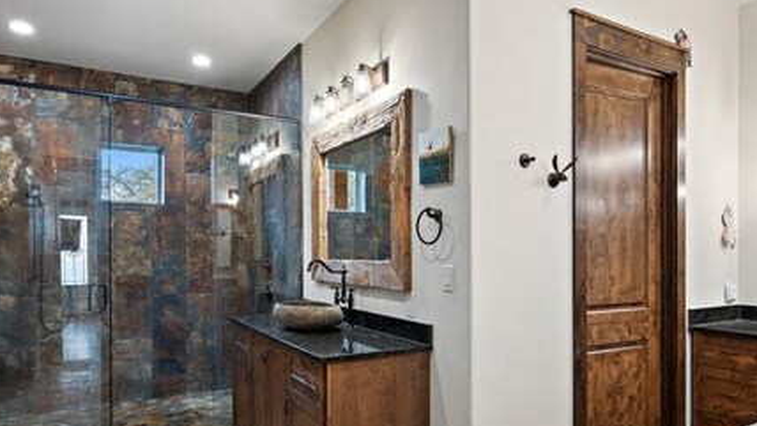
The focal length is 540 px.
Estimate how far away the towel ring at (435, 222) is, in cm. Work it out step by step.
Endpoints: (429, 206), (429, 246)
True size: about 19.2 cm
Size in pixels = 246 - 206 = 40 px
Depth = focal length * true size / size in pixels = 540 * 19.2 / 40 = 259.2 cm
